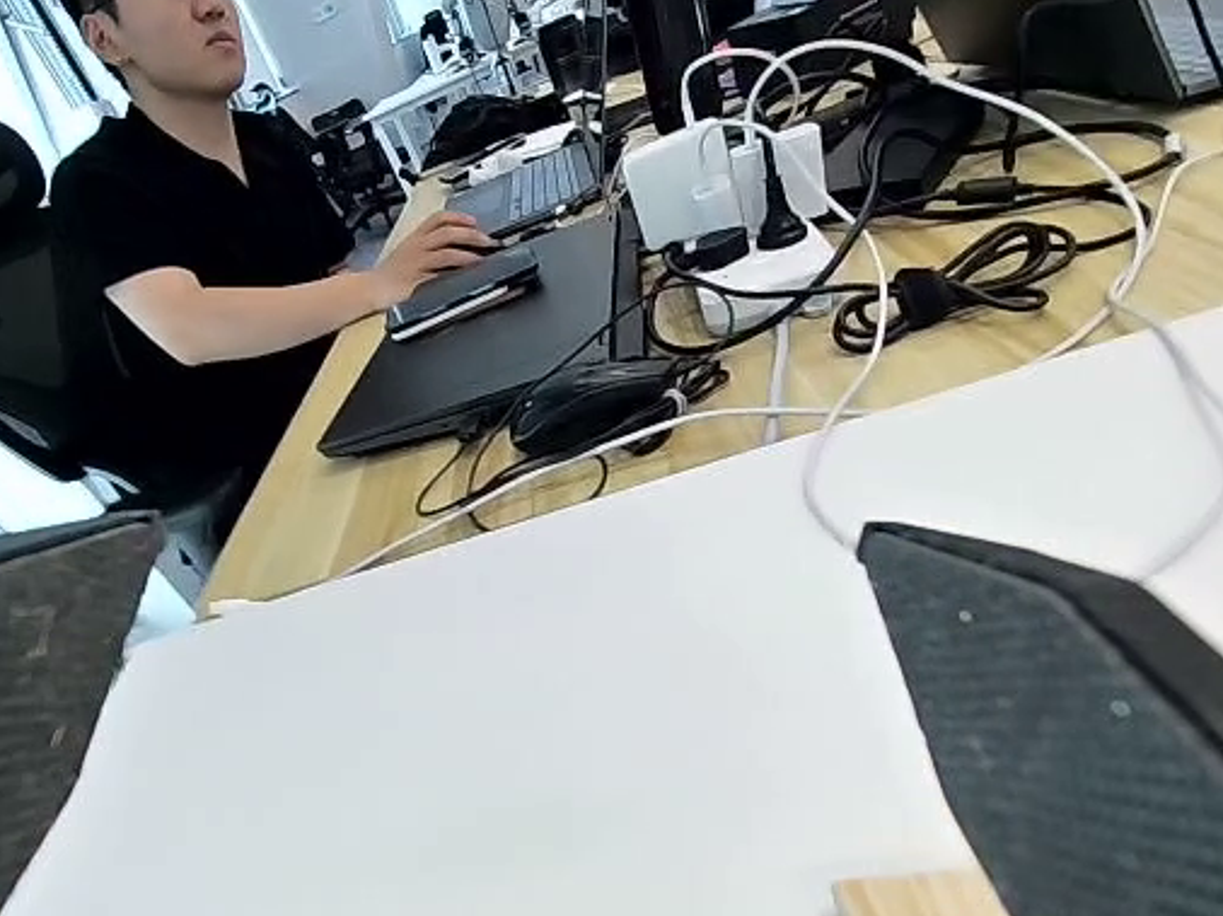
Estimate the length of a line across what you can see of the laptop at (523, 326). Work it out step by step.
Real size ≈ 26.8 cm
Endpoints: (339, 412), (640, 272)
Size in pixels = √((640 - 339)² + (412 - 272)²) = 332 px
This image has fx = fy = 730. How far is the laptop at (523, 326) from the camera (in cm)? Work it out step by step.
Depth = focal length · real size / size in pixels = 730 · 26.8 / 332 = 58.9 cm
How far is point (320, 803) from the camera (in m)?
0.31
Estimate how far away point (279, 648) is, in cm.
40.3
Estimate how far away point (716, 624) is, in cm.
29.4
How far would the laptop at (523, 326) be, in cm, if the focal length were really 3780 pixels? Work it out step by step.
Depth = focal length · real size / size in pixels = 3780 · 26.8 / 332 = 305.1 cm
